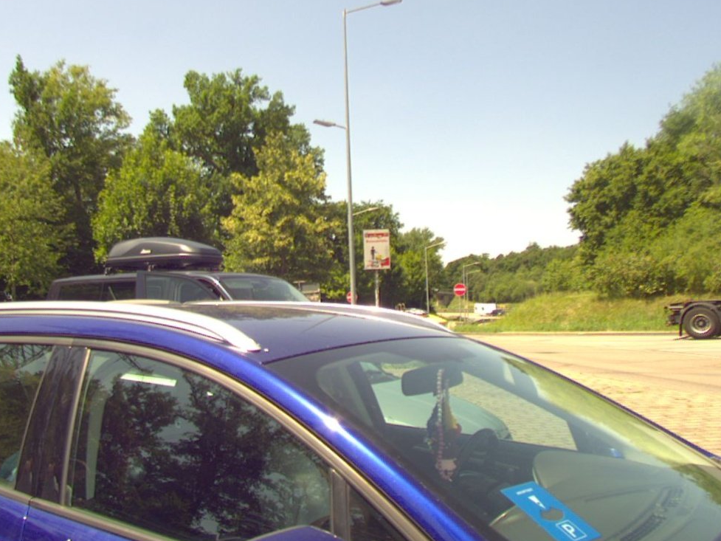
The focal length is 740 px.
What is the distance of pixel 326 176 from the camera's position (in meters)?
24.5

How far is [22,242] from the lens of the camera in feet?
100

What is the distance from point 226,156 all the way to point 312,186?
1871 inches

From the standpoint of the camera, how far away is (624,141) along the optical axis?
5177 cm

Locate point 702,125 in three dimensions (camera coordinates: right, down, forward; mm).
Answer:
(19351, -8080, 46893)

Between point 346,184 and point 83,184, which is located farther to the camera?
point 83,184

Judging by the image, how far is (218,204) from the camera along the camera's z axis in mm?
67768

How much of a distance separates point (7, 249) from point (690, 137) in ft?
128

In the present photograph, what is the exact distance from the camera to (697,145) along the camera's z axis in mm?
53139

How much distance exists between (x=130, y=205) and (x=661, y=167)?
111ft

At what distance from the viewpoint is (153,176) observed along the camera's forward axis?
34073 millimetres

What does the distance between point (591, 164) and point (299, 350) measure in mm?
54257

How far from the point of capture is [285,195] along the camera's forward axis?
2399cm

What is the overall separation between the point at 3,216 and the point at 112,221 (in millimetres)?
4992

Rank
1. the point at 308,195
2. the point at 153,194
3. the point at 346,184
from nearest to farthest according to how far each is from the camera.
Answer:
the point at 308,195, the point at 346,184, the point at 153,194

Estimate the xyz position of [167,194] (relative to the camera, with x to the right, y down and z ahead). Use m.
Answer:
(-9.39, -3.61, 34.87)

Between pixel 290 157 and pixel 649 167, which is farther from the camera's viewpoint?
pixel 649 167

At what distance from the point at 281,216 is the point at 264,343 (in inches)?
865

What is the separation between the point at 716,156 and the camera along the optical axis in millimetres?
49410

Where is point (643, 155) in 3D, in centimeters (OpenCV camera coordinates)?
(1777, -712, 5146)

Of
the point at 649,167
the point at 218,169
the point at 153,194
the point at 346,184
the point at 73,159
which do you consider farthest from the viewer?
the point at 218,169

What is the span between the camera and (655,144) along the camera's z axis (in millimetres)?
53257

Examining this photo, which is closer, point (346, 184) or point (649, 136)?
point (346, 184)
